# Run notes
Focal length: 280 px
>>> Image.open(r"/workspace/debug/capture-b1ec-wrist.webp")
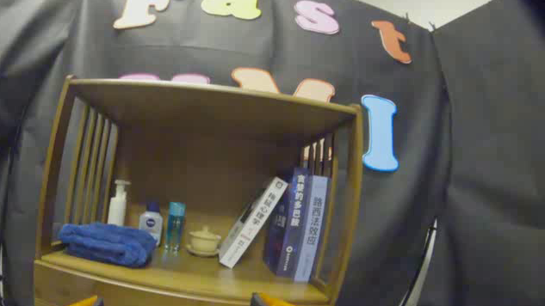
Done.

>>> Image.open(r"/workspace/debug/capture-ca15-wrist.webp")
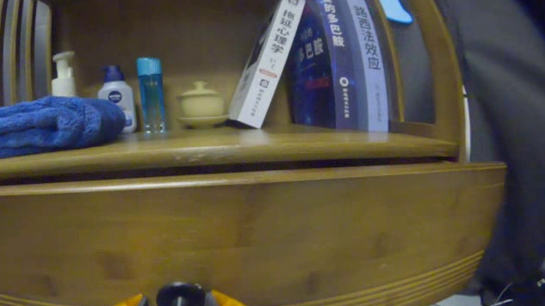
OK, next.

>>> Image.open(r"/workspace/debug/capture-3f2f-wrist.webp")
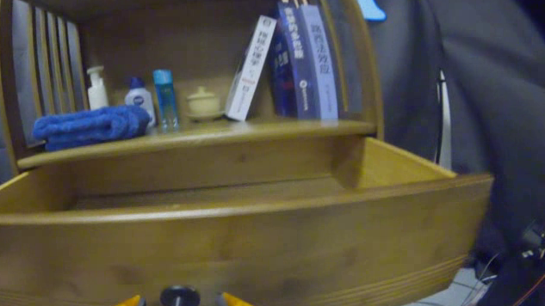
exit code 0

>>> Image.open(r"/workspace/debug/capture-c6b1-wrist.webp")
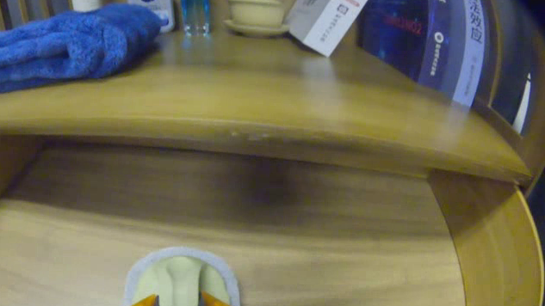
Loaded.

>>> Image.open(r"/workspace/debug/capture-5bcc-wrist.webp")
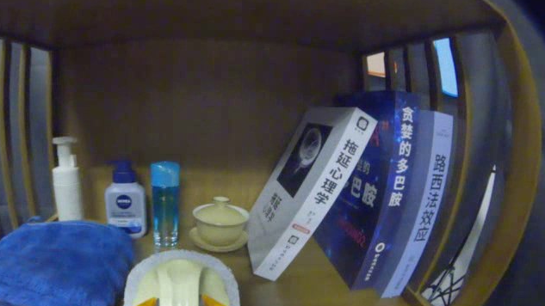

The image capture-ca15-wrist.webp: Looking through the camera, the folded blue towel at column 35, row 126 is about 19.4 cm away.
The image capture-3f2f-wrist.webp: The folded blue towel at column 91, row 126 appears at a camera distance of 35.5 cm.
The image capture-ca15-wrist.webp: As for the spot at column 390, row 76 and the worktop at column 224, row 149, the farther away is the spot at column 390, row 76.
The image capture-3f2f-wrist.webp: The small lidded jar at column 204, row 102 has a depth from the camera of 57.1 cm.
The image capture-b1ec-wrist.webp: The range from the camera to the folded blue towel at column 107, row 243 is 41.7 cm.
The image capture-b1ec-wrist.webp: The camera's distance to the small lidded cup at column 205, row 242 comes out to 62.8 cm.
